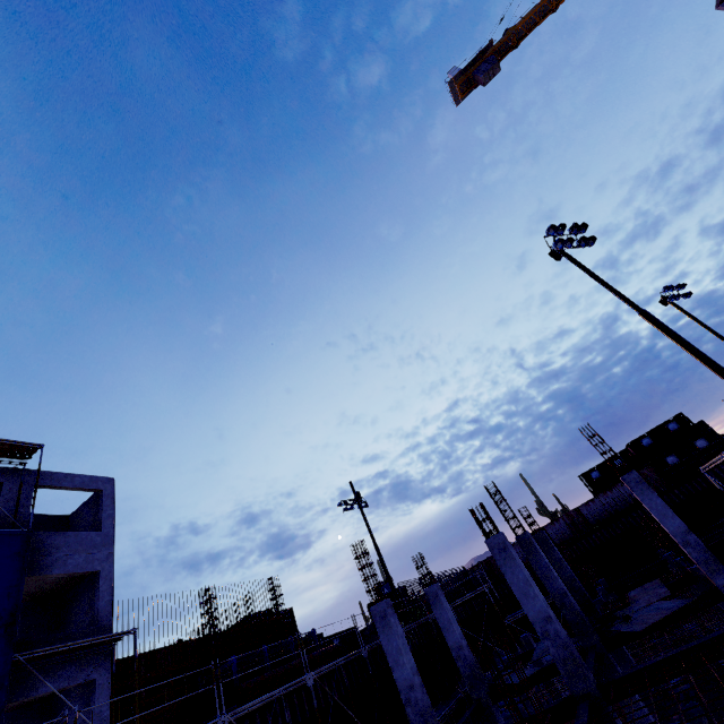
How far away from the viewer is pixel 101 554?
16.9m

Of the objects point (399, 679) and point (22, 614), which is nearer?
point (399, 679)

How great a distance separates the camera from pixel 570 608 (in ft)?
46.2

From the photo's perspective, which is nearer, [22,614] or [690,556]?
[690,556]

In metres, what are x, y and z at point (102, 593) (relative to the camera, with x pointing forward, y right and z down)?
(15.99, -11.47, 10.22)

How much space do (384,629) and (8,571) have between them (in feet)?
43.9

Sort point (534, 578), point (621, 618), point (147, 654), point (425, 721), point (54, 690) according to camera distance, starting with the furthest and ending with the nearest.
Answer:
point (534, 578), point (147, 654), point (621, 618), point (54, 690), point (425, 721)

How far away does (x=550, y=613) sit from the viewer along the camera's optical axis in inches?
416

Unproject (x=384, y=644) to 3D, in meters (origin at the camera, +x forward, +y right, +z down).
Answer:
(12.55, 0.76, 9.78)

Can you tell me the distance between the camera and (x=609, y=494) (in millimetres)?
36188

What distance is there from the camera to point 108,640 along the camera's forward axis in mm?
14516

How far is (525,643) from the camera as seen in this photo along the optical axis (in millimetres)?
22219

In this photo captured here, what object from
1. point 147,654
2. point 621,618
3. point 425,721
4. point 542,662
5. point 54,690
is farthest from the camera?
point 542,662

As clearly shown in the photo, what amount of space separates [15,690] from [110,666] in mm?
3046

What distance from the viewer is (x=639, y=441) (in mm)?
38406

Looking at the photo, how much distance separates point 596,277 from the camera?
688 inches

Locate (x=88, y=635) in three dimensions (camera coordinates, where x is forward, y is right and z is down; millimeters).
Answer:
(14750, -11132, 11132)

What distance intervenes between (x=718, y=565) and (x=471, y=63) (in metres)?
55.3

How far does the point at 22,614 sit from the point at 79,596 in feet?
7.30

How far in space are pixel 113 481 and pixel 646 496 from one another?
25.1 metres

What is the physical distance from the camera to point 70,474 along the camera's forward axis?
1803cm

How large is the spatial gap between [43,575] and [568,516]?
41690mm
